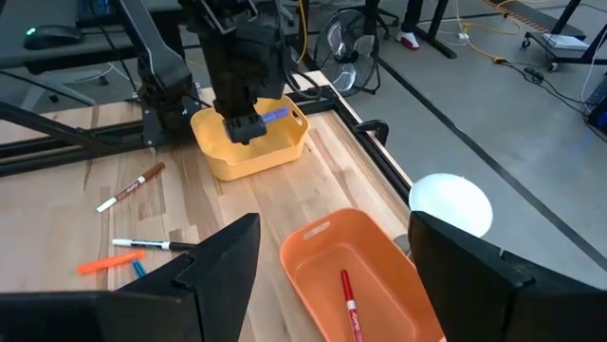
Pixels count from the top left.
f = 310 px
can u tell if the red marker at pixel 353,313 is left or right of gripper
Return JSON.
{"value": "right"}
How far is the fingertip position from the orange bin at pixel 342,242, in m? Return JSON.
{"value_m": 0.397}
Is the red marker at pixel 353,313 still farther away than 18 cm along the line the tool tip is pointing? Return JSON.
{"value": true}
